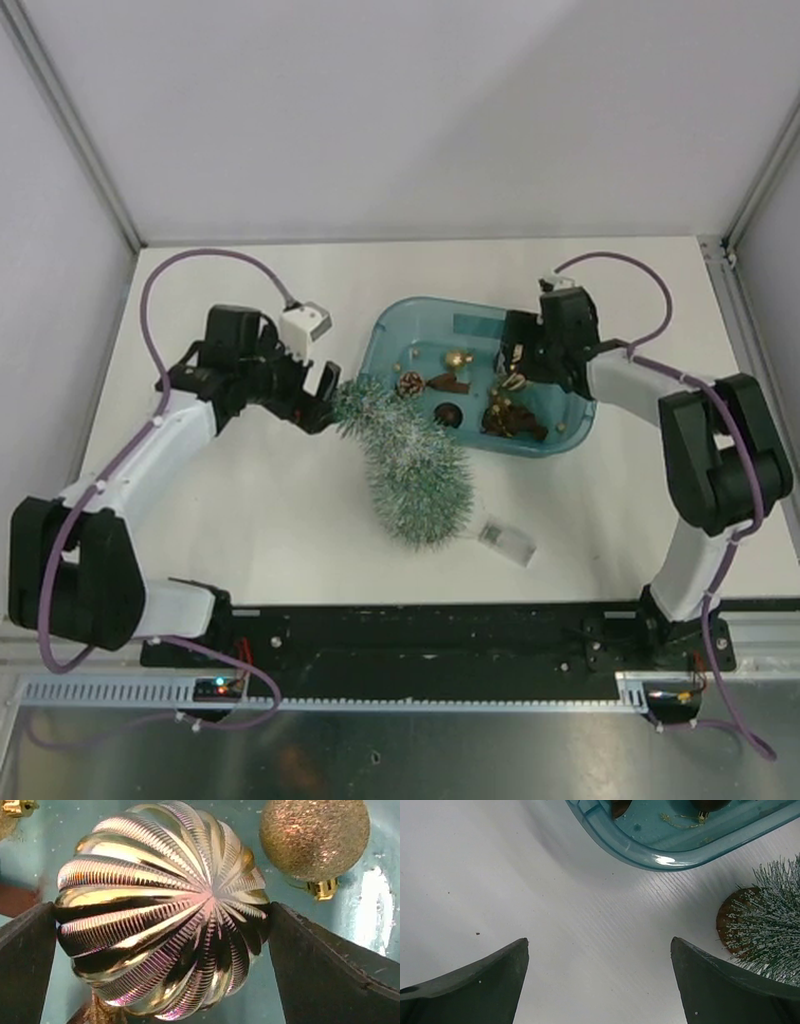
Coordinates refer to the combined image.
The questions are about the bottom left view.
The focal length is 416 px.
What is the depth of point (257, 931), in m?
0.132
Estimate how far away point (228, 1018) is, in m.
0.192
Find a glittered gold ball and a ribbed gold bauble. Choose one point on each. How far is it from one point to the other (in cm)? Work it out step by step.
Glittered gold ball: pixel (315, 831), depth ≈ 13.7 cm
Ribbed gold bauble: pixel (160, 909), depth ≈ 11.9 cm
Offset across the image ≈ 5.7 cm
Depth offset = 13.7 - 11.9 = 1.8 cm
Distance = √(offset across the image² + depth offset²) = √(5.7² + 1.8²) = 6.0 cm
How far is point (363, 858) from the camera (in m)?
0.165
